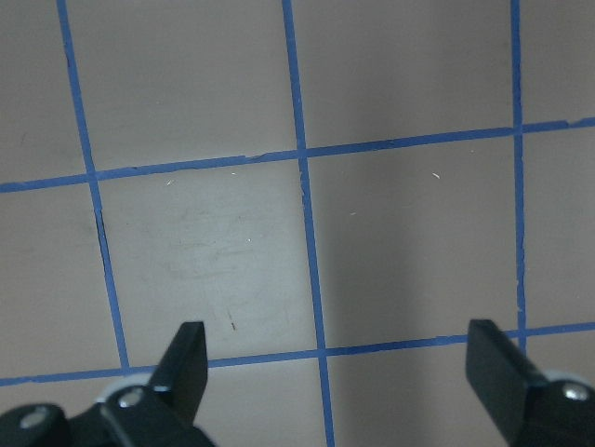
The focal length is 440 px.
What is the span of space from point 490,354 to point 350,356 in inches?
16.14

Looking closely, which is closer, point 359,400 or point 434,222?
point 434,222

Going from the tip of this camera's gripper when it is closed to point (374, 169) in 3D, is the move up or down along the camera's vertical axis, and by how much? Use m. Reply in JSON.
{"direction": "up", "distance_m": 0.096}

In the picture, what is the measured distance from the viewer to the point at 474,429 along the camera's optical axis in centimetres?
53.1

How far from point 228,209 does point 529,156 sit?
13.38 inches

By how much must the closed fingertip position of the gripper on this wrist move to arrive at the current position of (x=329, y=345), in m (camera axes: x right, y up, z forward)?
(0.017, -0.108, 0.356)

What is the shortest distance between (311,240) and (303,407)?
0.206 m

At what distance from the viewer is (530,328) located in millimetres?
511

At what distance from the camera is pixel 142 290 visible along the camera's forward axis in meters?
0.506

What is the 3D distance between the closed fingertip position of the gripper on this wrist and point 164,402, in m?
0.072

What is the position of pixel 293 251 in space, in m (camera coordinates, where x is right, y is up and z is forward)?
(-0.014, -0.034, 0.498)

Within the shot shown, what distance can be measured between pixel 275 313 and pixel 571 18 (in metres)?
0.454

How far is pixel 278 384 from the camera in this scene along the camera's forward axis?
0.523m

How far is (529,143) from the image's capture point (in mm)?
477

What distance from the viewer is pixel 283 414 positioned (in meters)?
0.529

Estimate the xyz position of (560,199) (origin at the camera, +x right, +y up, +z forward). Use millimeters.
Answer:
(286, 25, 487)

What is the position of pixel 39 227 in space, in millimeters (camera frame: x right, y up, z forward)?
(-303, -6, 495)

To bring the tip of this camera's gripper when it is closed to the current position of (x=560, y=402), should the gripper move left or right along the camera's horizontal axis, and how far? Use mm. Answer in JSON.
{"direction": "right", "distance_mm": 44}

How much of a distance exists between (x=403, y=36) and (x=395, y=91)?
0.057m

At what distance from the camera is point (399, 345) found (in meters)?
0.515

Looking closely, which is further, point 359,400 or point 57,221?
point 359,400

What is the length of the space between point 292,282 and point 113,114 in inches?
10.70

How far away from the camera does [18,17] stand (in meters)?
0.459

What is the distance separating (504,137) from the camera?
1.563ft
